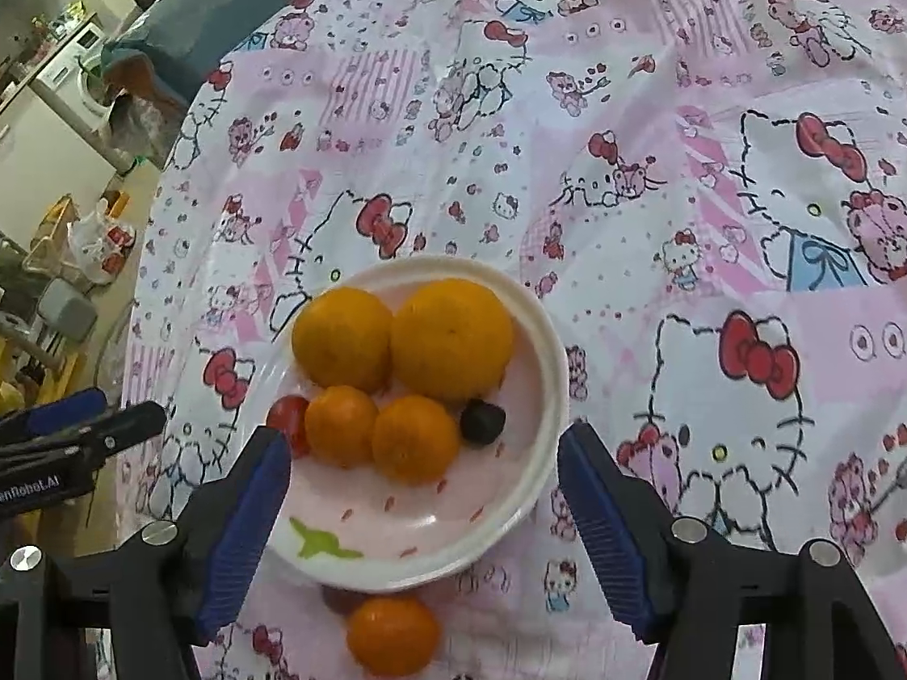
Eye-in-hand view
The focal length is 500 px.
- Before I do anything, I need to know how wide the orange at 450,335 is. Roughly is fine.
- My estimate is 6cm.
- depth of the pink cartoon-print cloth at 777,157
Roughly is fine.
- Roughly 24cm from the viewpoint.
- Please tell me the depth of the orange at 450,335 as seen from the camera. Roughly is fine.
- Depth: 24cm.
